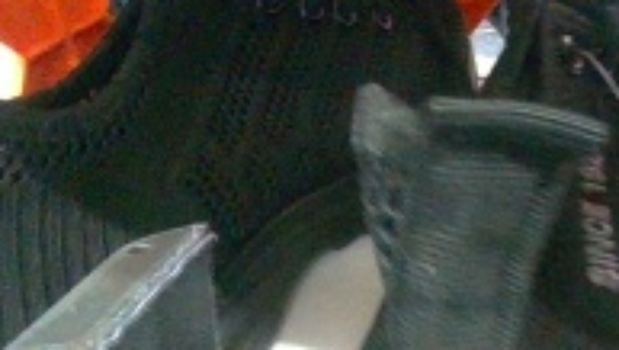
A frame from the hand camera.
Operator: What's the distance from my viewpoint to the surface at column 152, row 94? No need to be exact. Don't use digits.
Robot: Nineteen centimetres
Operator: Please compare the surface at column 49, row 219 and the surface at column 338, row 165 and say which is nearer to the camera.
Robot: The surface at column 49, row 219
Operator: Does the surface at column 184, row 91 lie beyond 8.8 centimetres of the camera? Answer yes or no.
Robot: Yes
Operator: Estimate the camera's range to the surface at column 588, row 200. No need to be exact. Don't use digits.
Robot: Fifteen centimetres
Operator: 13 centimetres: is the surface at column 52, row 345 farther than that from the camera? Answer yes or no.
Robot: No
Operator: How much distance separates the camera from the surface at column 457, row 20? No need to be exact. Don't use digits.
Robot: Thirty centimetres
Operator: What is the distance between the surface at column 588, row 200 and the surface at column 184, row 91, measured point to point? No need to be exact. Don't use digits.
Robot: Eleven centimetres
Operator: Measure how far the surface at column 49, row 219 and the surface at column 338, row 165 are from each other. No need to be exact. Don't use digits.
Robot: Ten centimetres
